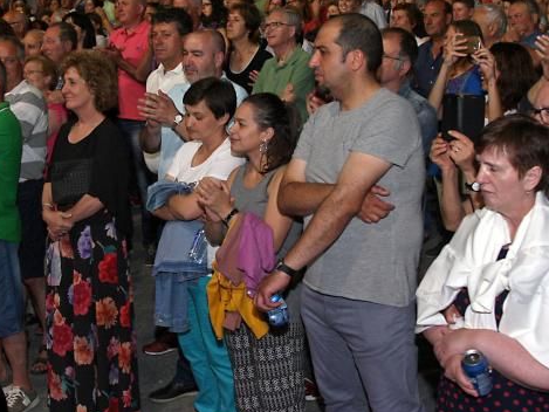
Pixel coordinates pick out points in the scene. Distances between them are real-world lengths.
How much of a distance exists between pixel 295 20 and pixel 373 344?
3284 mm

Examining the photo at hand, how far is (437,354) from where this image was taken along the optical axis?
3510 millimetres

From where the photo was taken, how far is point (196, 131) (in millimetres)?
5119

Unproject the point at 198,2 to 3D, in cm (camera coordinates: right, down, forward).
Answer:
(-70, -187, 1008)

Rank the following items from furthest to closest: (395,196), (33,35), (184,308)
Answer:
(33,35) > (184,308) > (395,196)

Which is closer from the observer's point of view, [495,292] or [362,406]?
[495,292]

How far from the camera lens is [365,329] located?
4.25 m

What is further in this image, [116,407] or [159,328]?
[159,328]

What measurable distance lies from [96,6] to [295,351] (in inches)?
404

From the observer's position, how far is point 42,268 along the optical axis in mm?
6617

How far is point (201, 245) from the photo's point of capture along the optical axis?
516 cm

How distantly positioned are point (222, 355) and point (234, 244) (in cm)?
87

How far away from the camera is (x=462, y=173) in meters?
4.63

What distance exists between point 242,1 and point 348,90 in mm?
3818

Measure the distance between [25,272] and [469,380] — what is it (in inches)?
153

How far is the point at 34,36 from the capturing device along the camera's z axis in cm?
845

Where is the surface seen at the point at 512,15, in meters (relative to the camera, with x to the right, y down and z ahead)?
(1.78, -1.43, 8.35)

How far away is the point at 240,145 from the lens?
15.5 ft

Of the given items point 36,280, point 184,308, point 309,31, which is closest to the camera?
point 184,308

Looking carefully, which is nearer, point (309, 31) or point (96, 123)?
point (96, 123)

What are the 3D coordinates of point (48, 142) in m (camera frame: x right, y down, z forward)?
(-1.34, -0.38, 6.51)

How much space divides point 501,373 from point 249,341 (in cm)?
171

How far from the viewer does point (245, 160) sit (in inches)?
199
